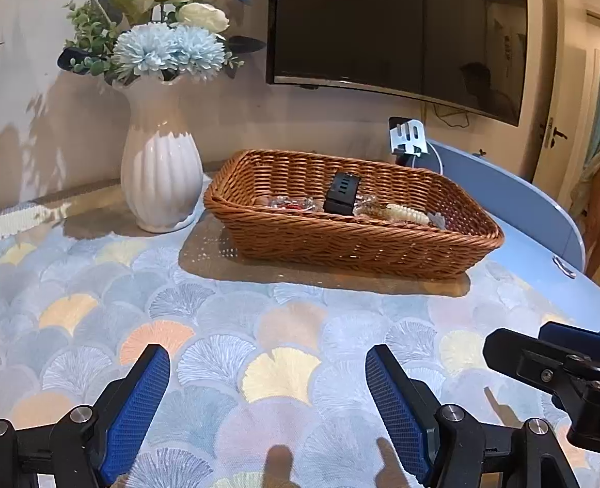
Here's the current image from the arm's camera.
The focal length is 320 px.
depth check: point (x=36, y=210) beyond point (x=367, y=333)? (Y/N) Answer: Y.
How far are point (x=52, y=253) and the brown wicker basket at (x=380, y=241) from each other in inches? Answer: ~13.6in.
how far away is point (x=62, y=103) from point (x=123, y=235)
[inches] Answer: ~8.0in.
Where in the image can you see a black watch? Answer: (x=342, y=193)
